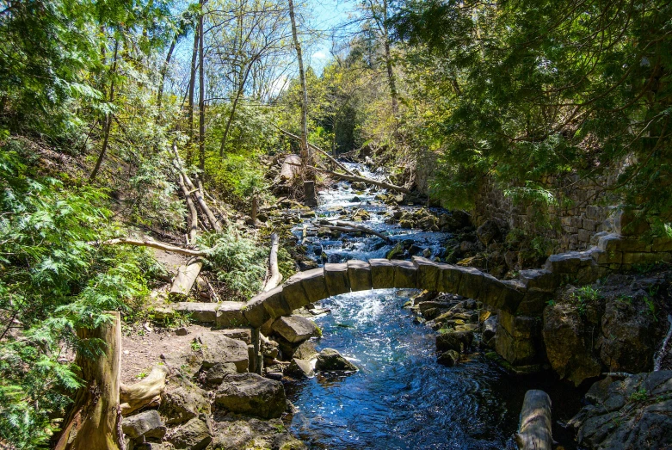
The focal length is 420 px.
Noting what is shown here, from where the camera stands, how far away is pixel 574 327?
5.84m

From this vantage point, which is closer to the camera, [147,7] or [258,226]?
[147,7]

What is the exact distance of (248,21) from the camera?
14.0 meters

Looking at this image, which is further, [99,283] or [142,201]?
[142,201]

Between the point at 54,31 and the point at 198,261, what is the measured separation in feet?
16.6

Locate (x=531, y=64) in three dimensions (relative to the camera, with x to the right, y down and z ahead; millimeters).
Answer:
(1937, -1587, 4152)

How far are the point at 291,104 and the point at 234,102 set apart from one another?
499 cm

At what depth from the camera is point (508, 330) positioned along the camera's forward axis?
22.2 feet

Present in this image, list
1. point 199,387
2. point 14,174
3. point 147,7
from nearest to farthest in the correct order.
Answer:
1. point 14,174
2. point 147,7
3. point 199,387

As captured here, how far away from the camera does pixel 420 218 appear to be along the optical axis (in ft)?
46.9

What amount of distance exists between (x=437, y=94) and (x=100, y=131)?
7625 mm

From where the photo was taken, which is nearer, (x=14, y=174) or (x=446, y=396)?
(x=14, y=174)

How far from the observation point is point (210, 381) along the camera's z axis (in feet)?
17.0

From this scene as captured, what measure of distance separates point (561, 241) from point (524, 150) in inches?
176

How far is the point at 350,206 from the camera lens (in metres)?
16.9

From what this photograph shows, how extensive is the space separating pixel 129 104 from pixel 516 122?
6.24 meters

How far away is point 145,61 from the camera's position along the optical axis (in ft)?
26.2

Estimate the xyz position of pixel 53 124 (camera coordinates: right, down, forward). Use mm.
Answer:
(-2627, -937, 3896)

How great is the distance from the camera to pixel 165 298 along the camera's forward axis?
6.35 meters

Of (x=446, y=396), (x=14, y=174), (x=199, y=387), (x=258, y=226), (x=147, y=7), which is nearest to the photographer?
(x=14, y=174)

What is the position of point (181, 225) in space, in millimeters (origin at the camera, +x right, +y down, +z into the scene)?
(-3208, 0, 8719)

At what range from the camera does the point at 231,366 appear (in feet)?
17.8

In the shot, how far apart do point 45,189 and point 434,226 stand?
11942 mm
